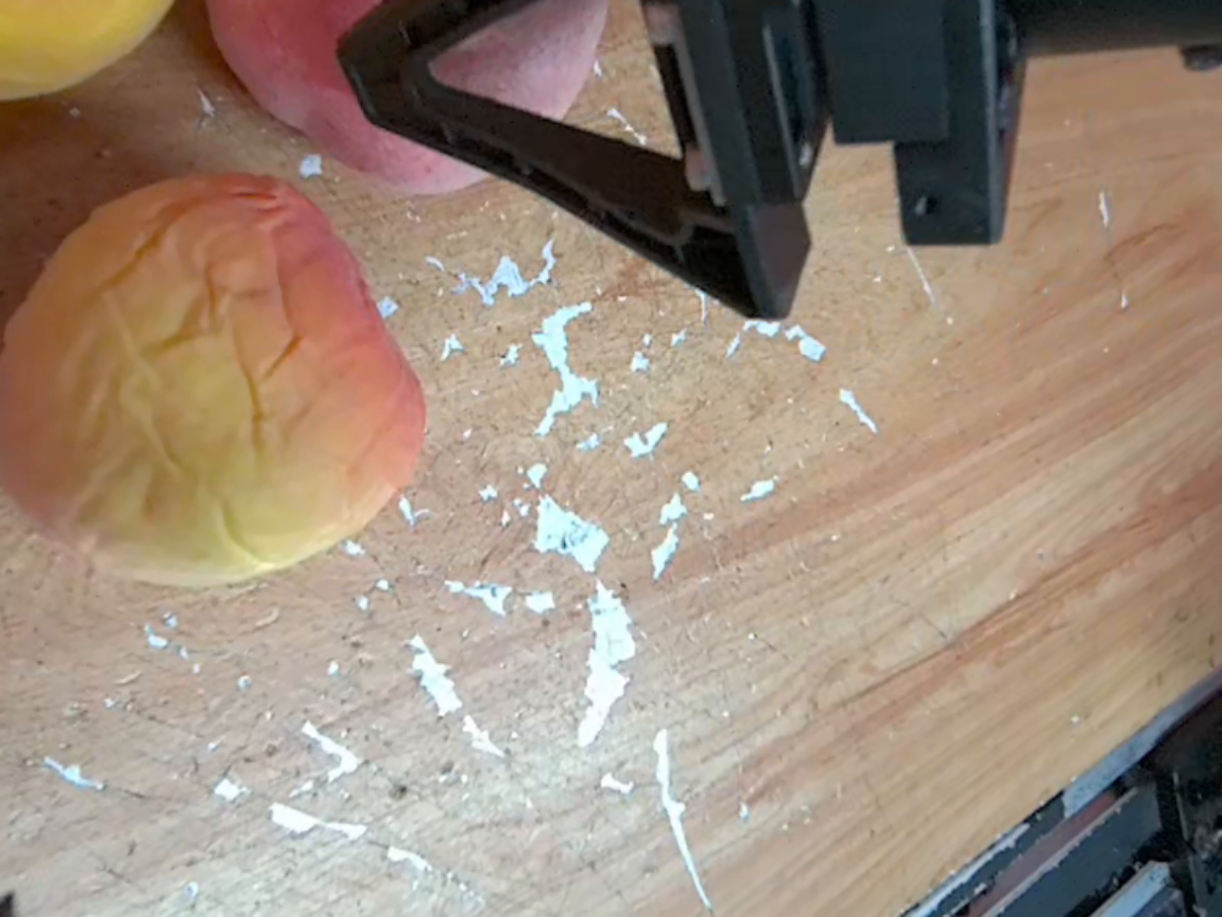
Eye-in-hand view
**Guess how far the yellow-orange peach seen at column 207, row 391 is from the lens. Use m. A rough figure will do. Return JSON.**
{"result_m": 0.17}

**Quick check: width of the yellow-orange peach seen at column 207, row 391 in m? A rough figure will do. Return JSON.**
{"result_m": 0.07}

